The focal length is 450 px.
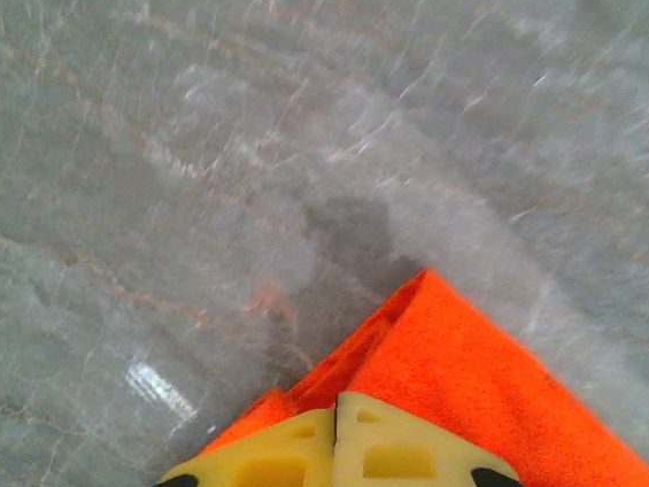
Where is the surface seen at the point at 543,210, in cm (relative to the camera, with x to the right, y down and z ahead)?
(7.2, -1.1, 14.7)

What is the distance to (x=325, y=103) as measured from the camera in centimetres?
15.0

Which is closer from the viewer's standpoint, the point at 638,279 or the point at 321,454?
the point at 321,454

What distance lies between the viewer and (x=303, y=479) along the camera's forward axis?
0.208 ft

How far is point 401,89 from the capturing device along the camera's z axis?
148 mm

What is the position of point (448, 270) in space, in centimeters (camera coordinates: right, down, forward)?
(4.1, 0.9, 14.9)

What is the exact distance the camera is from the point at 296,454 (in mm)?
70

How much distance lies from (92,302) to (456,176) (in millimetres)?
131

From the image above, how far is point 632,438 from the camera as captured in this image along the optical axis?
0.148m

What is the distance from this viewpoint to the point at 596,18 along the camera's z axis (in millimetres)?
145

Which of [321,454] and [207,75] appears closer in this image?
[321,454]

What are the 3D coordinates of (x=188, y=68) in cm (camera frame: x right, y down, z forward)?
(-4.5, -5.8, 15.2)

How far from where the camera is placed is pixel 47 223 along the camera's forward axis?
156mm

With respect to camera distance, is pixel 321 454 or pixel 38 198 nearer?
pixel 321 454

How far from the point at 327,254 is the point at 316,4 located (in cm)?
8.2

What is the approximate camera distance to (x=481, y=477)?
60mm

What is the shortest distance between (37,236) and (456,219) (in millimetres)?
143

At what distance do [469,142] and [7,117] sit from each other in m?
0.157

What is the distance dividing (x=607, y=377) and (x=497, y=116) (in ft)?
0.309

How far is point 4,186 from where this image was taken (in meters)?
0.156

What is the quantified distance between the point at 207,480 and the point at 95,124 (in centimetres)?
13.2
